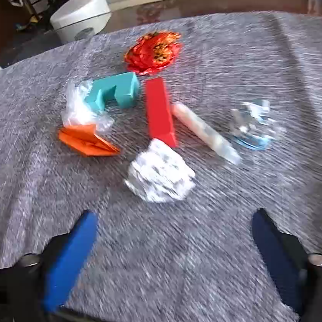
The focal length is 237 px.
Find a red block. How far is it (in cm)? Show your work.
Position in the image: (159, 112)
Endpoints: (146, 116), (171, 111)
Apparent span = √((171 - 146)² + (116 - 111)²) = 25 px
Actual span ≈ 2.3 cm
Distance from the camera = focal length · actual span / apparent span = 237 · 2.3 / 25 = 21.8 cm
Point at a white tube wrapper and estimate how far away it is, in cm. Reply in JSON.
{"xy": [205, 132], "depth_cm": 20.1}
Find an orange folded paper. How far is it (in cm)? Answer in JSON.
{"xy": [88, 140], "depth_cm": 21.5}
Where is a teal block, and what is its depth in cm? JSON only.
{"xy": [115, 91], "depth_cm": 24.2}
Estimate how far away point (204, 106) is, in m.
0.230
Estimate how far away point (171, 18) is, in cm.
36.3
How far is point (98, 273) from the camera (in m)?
0.163
